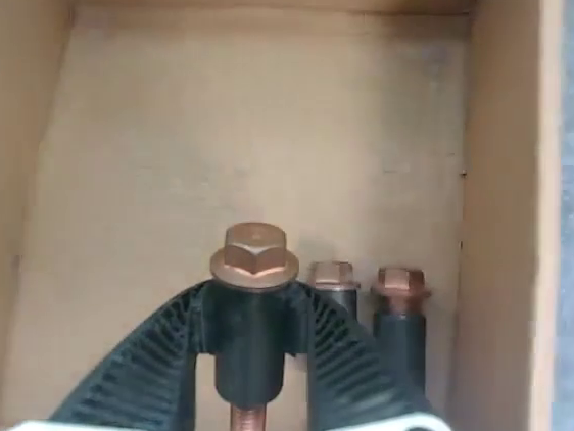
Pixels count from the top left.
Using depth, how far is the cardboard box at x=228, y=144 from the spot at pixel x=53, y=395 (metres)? Approx. 0.135 metres
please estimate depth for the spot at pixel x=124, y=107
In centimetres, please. Approx. 21.3 centimetres
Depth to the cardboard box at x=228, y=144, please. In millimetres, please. Approx. 204 millimetres
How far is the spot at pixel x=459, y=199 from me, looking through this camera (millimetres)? Approx. 188 millimetres
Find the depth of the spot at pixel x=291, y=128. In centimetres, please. Approx. 20.1 centimetres
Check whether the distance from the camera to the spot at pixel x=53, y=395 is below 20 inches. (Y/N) Y
